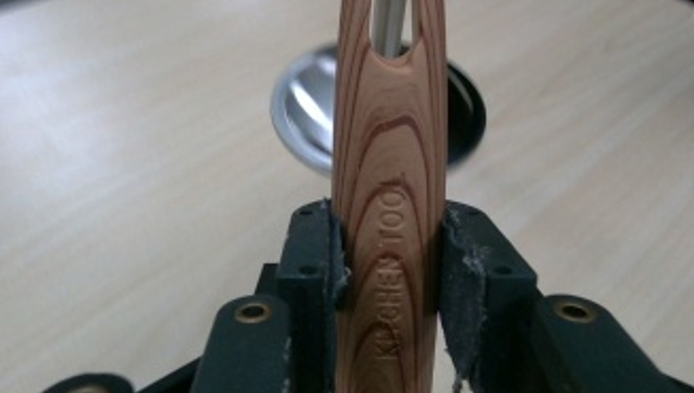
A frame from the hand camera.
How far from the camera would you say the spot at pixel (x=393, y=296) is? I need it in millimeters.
94 mm
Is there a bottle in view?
no
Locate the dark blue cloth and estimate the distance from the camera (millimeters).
dark blue cloth not visible
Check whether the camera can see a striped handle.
yes
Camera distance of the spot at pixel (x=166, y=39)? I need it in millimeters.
341 mm
